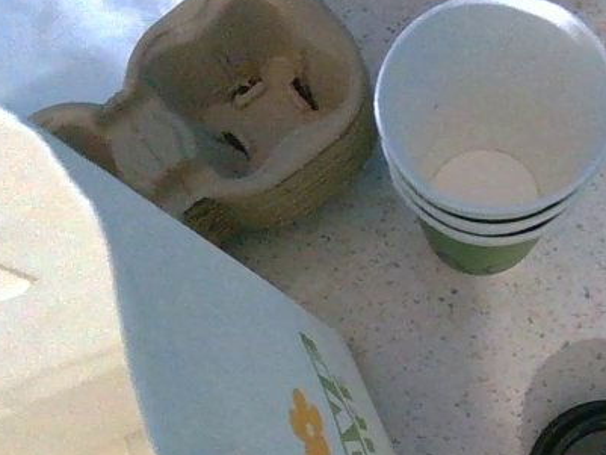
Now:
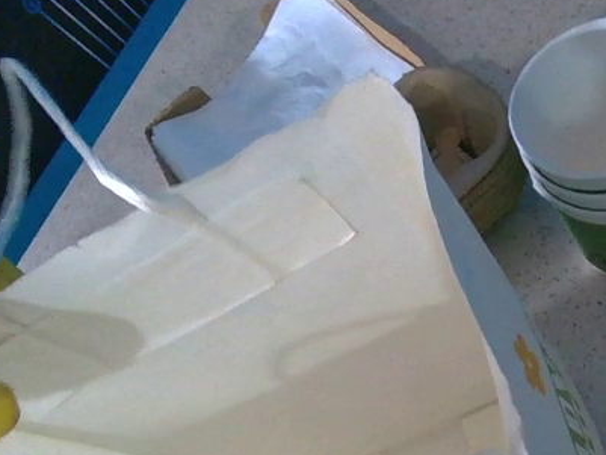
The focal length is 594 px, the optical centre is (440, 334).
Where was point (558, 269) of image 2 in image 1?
[399, 253]
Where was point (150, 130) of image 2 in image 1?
out of view
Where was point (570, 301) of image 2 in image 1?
[409, 293]
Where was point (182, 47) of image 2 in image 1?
out of view
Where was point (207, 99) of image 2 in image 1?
out of view
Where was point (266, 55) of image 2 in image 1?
out of view
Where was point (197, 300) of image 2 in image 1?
out of view
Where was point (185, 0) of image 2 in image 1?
out of view
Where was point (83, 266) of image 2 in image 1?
out of view
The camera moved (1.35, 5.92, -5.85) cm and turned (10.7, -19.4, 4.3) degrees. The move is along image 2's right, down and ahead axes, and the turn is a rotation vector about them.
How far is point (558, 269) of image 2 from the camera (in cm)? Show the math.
Same point in image 1: (399, 253)
Lens distortion: small
With the camera's turn undone = (399, 253) rotated by (-10.7, 19.4, -4.3) degrees = (602, 360)
Parallax in y = 360 - 269 = 91 px
Pixels from centre = 360 - 334 = 26 px
Depth = (focal length × move down - pixels from centre × move ahead) / parallax = (594 × 5.92 - 26 × (-5.85)) / 91 = (3516.48 - (-152.1)) / 91 = 3668.58 / 91 = 40.3 cm
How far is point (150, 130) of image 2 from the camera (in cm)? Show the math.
Same point in image 1: out of view, so can't triangulate
Depth by eye ≈ 53.1 cm
